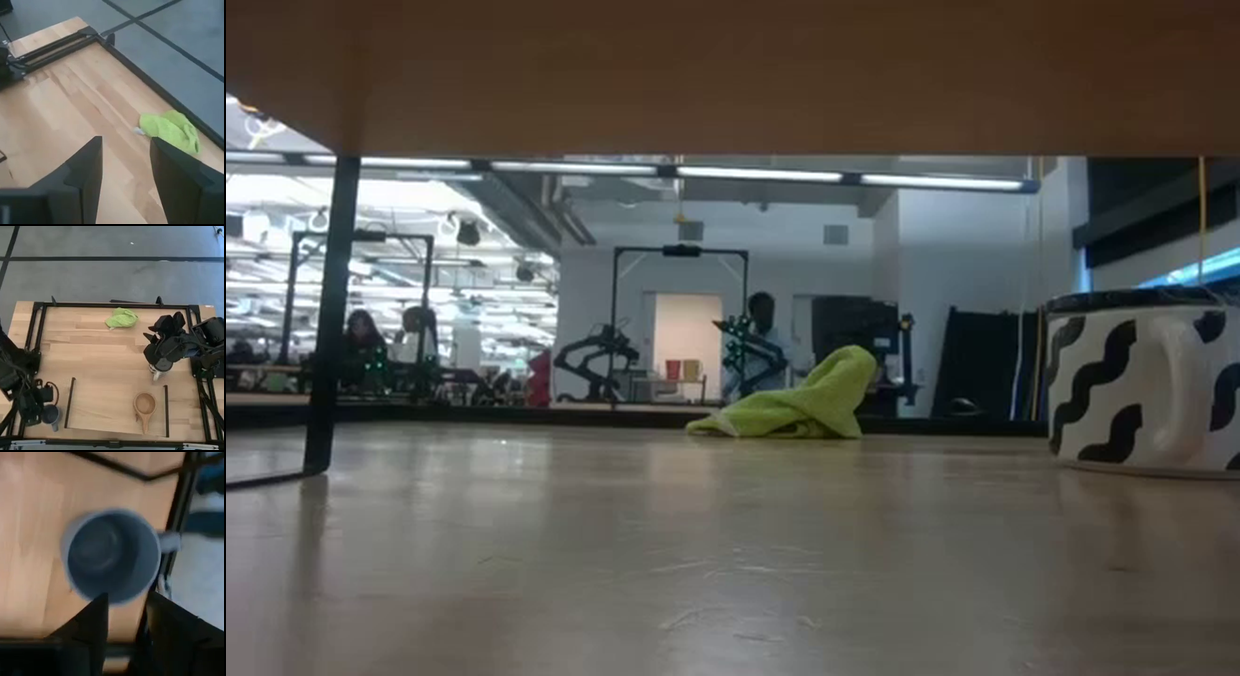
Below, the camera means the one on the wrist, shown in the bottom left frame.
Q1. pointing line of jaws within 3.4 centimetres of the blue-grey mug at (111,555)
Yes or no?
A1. Yes

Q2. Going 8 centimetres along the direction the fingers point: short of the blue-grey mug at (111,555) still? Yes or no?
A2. Yes

